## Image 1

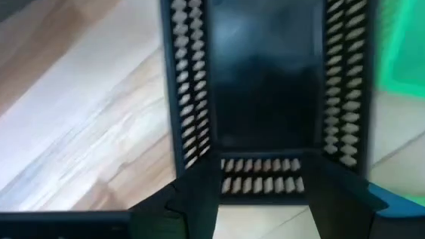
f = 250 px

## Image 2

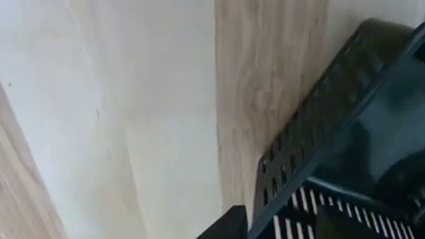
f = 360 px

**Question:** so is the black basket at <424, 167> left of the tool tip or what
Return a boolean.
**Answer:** false

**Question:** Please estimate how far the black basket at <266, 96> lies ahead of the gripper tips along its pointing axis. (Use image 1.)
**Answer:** 3.3 inches

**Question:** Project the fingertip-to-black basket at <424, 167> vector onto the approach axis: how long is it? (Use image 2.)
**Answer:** 4.2 inches

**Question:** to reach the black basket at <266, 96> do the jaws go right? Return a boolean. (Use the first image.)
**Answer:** true

